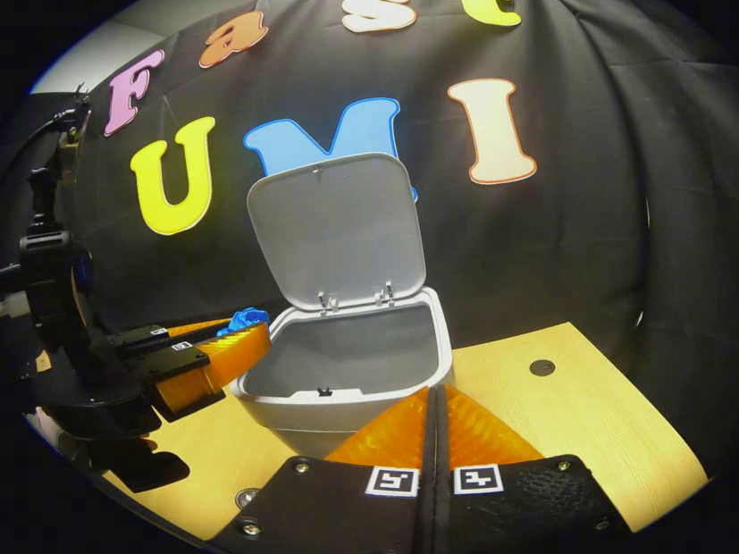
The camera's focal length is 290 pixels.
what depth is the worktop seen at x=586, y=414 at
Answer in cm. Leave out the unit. 33.7
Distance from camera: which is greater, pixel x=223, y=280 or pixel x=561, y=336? pixel x=223, y=280
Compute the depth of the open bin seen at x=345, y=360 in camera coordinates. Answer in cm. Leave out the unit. 41.6
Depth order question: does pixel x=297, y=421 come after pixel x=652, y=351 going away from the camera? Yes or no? no
